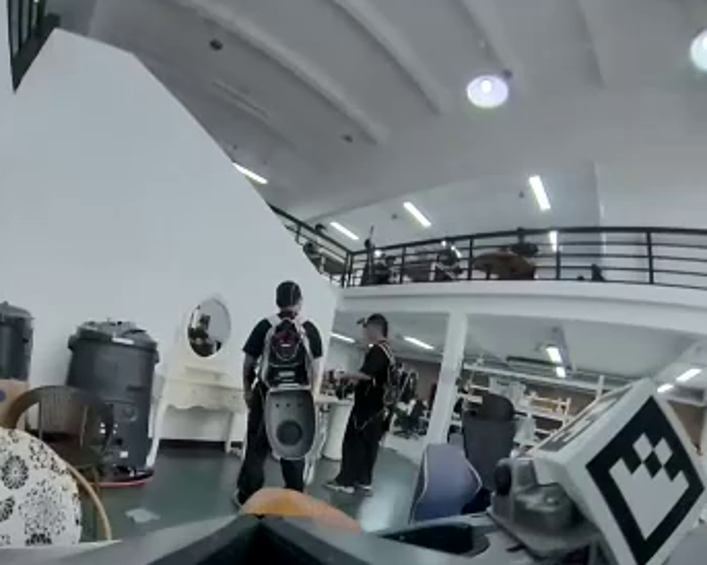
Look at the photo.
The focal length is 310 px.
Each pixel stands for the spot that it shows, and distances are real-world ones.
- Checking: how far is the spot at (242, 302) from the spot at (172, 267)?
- 80 cm.
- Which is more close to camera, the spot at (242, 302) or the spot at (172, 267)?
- The spot at (172, 267).
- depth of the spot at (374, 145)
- 695 cm.
